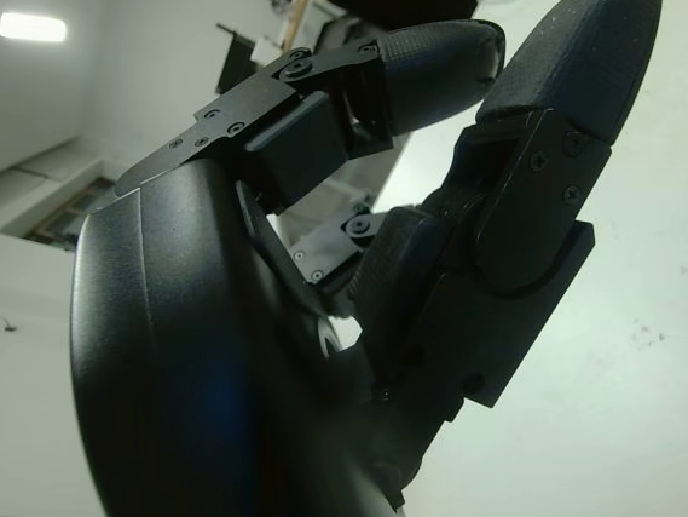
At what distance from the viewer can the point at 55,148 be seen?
2647 millimetres

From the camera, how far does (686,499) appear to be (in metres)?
0.147

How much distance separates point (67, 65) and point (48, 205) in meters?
0.918

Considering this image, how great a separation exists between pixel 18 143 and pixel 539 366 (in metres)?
3.095

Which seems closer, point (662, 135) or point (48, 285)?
point (662, 135)

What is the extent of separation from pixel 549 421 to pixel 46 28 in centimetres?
270.9

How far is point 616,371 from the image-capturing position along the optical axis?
0.623ft

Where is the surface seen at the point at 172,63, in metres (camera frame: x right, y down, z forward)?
(-1.206, -1.368, 2.525)

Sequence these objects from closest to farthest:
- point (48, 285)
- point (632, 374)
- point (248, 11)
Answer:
1. point (632, 374)
2. point (48, 285)
3. point (248, 11)

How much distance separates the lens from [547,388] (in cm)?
21.9

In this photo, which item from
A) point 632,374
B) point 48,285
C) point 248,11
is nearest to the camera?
point 632,374

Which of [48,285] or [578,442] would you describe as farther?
[48,285]

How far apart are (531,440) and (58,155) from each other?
11.016ft

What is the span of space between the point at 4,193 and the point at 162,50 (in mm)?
1345

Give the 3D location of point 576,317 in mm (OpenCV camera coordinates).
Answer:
(143, 36, 219)

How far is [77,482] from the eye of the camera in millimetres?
1215

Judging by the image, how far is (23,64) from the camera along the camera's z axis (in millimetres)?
2023

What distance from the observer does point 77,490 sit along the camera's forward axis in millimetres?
1200

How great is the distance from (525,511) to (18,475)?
1563 millimetres

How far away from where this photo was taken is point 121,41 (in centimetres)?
245.1

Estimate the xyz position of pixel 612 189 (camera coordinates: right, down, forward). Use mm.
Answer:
(173, -44, 227)

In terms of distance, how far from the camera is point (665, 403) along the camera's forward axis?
0.547 ft

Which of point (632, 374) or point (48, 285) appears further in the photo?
point (48, 285)
